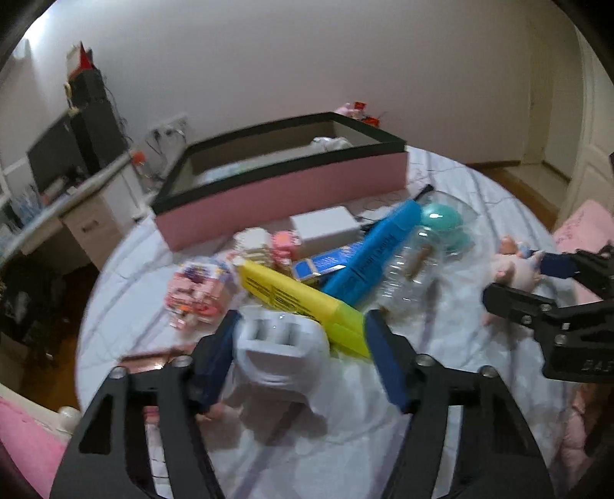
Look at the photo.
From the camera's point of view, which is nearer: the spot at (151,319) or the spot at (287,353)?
The spot at (287,353)
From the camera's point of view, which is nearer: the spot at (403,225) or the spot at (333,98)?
The spot at (403,225)
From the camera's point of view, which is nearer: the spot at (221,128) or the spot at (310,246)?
The spot at (310,246)
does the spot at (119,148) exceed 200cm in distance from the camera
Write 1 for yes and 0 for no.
0
